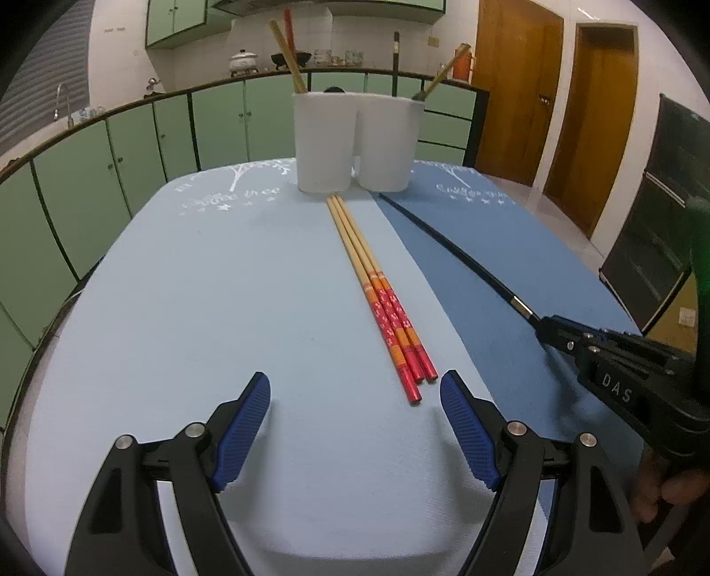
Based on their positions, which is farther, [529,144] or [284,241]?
[529,144]

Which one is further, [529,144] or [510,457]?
[529,144]

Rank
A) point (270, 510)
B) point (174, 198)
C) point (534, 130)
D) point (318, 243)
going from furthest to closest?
1. point (534, 130)
2. point (174, 198)
3. point (318, 243)
4. point (270, 510)

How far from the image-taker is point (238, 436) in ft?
0.257

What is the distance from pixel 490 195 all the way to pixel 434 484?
0.397 m

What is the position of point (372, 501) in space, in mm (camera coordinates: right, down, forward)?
(8, 88, 96)

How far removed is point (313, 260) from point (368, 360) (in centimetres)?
9.9

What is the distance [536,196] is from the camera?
6.564ft

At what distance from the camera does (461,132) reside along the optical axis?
4.957ft

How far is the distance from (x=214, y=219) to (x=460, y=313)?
25.8 centimetres

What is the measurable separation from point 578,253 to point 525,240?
1.675 meters

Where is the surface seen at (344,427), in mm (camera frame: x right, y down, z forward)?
(-5, 61, 122)

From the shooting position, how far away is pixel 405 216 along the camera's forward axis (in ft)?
0.905

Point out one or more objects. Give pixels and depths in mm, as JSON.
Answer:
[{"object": "light blue mat", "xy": [186, 310], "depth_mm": 167}]

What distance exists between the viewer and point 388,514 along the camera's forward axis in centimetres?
9.2

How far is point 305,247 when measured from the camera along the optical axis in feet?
0.738

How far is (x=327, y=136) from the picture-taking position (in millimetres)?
257

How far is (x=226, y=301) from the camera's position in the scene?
17.6 cm
